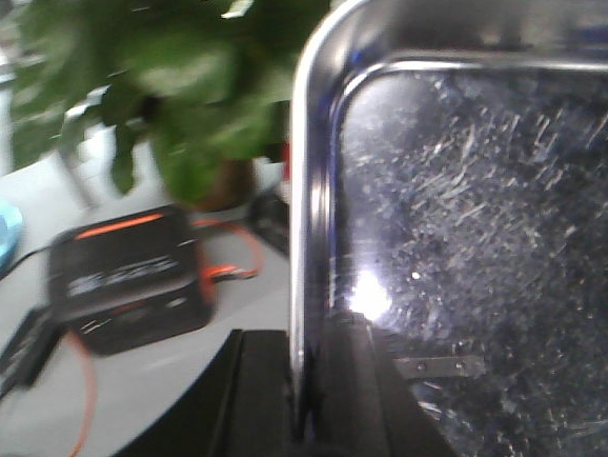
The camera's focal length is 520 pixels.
Question: What's the depth to point (552, 43), in millimeters? Leave out the unit.
Answer: 152

Question: Is the silver tray located at (477, 245) farther from the camera than point (262, 357)? Write 1 for yes and 0 for no.
Answer: 1

Question: depth from camera for point (566, 346)
I need it in millimeters. Leave out the unit.
Answer: 151

Question: Let me check the distance from point (566, 346) to point (262, 357). I need it in millimeters. Leave out the unit.
Answer: 100

Question: what is distance of point (576, 15) to the camera
I need it in millimeters. Leave out the unit.
Answer: 142

Question: what depth is point (368, 262) at
I need it in millimeters. Leave out the unit.
Answer: 149

